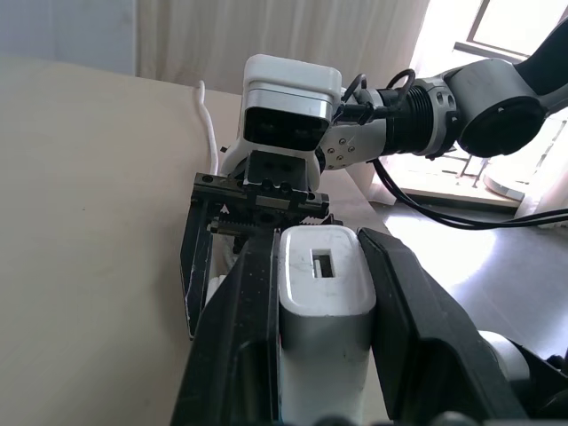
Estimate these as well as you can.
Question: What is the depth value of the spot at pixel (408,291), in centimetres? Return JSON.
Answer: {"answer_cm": 6.7}

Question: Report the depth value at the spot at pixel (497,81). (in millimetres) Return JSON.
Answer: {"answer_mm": 278}

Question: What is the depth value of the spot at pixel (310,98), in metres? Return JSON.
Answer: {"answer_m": 0.161}

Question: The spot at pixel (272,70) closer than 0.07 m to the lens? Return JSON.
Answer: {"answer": false}

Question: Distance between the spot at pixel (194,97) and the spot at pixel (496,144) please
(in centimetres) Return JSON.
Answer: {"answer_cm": 42.2}

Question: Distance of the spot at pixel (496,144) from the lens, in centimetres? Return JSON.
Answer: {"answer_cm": 29.4}

